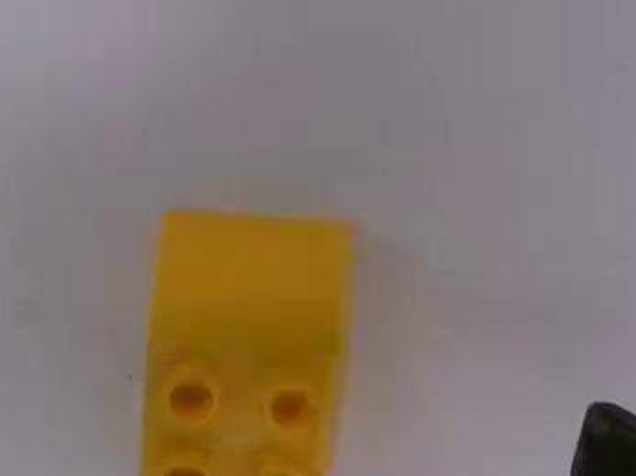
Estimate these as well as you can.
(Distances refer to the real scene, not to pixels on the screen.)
The distance separating the point at 241,22 and the point at 466,376 is roughly 76 mm.
The point at 39,293 appears at a camera distance of 125 mm.
The distance from the camera to the point at 107,107 comes out to 113 mm.
Of the point at 519,30 and the point at 466,376, the one in front from the camera's view is the point at 519,30.
